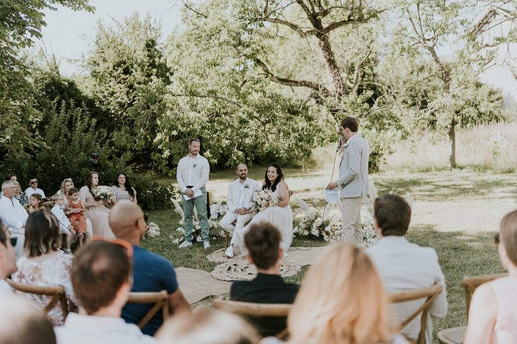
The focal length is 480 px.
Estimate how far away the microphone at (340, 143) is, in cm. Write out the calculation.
Edge pixels: (342, 134), (337, 151)
Real size across the view ≈ 29.1 cm
Size in the image = sqrt((342 - 337)^2 + (151 - 134)^2) = 18 px
Distance = focal length * real size / size in the image = 480 * 29.1 / 18 = 776.0 cm
